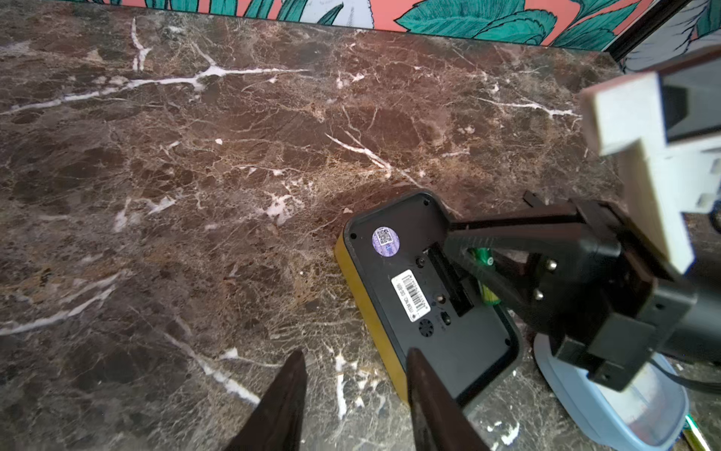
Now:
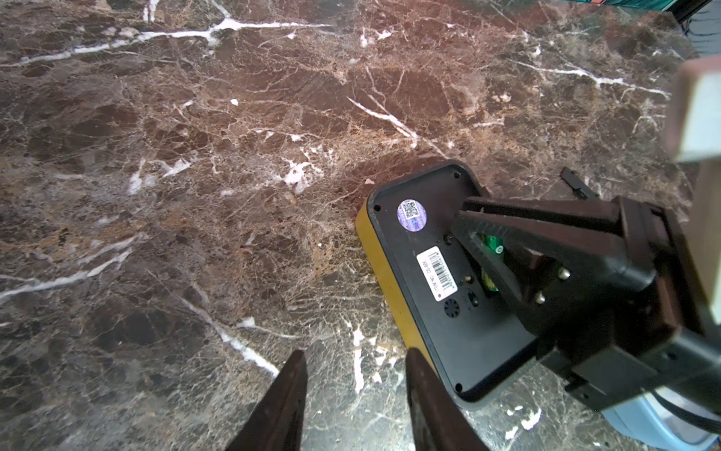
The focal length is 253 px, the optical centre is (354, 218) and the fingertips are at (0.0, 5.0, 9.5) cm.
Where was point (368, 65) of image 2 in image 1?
[344, 104]
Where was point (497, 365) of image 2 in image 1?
[472, 380]
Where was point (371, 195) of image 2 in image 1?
[347, 224]
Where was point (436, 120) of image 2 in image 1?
[407, 152]
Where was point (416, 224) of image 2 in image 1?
[390, 249]
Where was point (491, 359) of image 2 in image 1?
[466, 375]
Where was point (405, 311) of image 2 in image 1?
[382, 334]
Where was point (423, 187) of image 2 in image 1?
[395, 215]
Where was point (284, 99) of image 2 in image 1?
[266, 137]
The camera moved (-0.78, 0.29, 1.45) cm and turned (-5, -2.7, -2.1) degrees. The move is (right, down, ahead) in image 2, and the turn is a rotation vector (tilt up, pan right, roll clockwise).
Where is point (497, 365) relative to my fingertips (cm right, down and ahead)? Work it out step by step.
In image 1: (472, 380)
Lens distortion: small
With the camera's turn undone = (472, 380) rotated by (5, 2.7, 2.1) degrees = (475, 358)
Shift in x = 475 − 497 = -22 px
Pixels from centre = 475 − 354 = 121 px
Depth = (focal length × move right − pixels from centre × move ahead) ÷ shift = (253 × (-0.78) − 121 × 1.45) ÷ (-22) = (-197.34 − 175.45) ÷ (-22) = -372.79 ÷ (-22) = 16.9 cm
Right of the camera ≈ 9.6 cm
Down from the camera ≈ 9.2 cm
From the fingertips = (right, down, depth) − fingertips = (9.6, 9.2, 16.9) − (0.0, 5.0, 9.5) = (9.6, 4.2, 7.4) cm
Between the fingers? no
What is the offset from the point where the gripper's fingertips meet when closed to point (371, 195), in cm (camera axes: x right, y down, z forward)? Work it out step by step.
In image 1: (347, 224)
Lens distortion: small
With the camera's turn undone = (347, 224) rotated by (5, 2.7, 2.1) degrees = (359, 202)
Shift in x = 359 − 371 = -12 px
Pixels from centre = 359 − 354 = 5 px
Depth = (focal length × move right − pixels from centre × move ahead) ÷ shift = (253 × (-0.78) − 5 × 1.45) ÷ (-12) = (-197.34 − 7.25) ÷ (-12) = -204.59 ÷ (-12) = 17.0 cm
Right of the camera = (x − centre x) × depth ÷ focal length = (371 − 354) × 17.0 ÷ 253 = 1.1 cm
Down from the camera = (y − centre y) × depth ÷ focal length = (195 − 218) × 17.0 ÷ 253 = -1.5 cm
From the fingertips = (right, down, depth) − fingertips = (1.1, -1.5, 17.0) − (0.0, 5.0, 9.5) = (1.1, -6.5, 7.5) cm
Between the fingers? no
